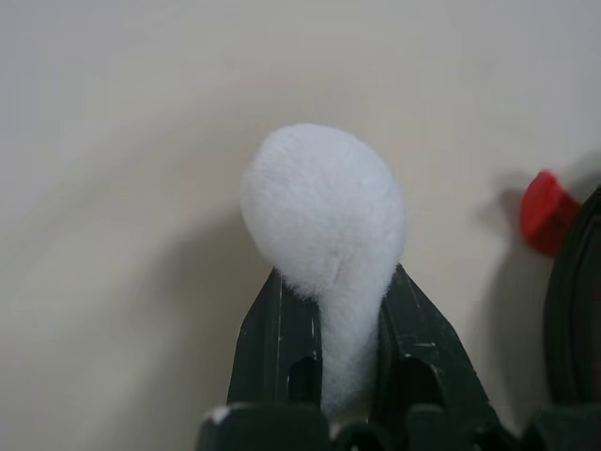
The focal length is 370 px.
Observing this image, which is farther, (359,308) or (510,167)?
(510,167)

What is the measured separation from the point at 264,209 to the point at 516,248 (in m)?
0.110

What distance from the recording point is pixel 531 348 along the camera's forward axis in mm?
118

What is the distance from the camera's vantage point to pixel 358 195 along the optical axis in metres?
0.069

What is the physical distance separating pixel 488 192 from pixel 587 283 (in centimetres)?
5.0

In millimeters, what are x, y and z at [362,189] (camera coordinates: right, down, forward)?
(12, -7, 69)

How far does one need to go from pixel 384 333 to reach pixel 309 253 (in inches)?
0.76

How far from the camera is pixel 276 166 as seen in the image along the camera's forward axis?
71 mm

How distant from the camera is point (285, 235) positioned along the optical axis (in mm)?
67

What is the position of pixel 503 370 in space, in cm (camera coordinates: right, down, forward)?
(6.4, 4.5, 11.5)

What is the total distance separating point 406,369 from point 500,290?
0.282 ft

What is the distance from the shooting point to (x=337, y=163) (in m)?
0.071

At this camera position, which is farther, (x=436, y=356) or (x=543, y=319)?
(x=543, y=319)

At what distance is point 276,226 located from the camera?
0.222 ft

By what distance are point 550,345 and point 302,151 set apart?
100mm

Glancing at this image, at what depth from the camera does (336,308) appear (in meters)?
0.067

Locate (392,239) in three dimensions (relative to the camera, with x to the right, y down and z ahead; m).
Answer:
(0.017, 0.002, 0.070)

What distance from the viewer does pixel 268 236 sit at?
69 millimetres

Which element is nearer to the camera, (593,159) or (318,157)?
(318,157)

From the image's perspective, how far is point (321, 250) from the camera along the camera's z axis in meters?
0.067

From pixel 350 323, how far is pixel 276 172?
1.22 inches
